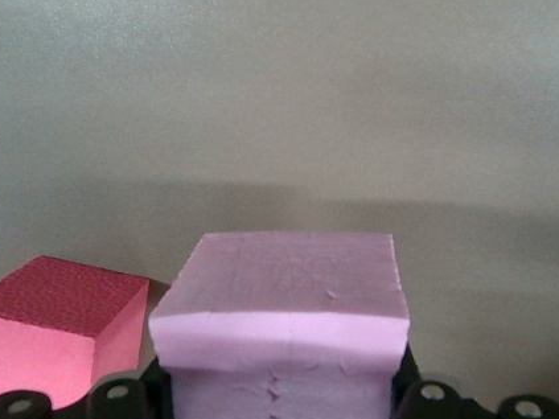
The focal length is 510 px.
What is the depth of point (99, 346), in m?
0.21
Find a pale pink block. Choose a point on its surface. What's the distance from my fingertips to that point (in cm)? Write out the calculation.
Where the fingertips would meet: at (290, 363), depth ≈ 16.4 cm
Pale pink block: at (258, 299), depth ≈ 12.7 cm
Ahead = object depth - fingertip depth = 12.7 - 16.4 = -3.7 cm
Right of the fingertips ≈ -0.6 cm
Down from the fingertips ≈ -3.0 cm
Total distance = √(ahead² + right² + down²) = √((-3.7)² + (-0.6)² + (-3.0)²) = 4.8 cm
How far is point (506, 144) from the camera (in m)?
0.24
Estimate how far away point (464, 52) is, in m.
0.23
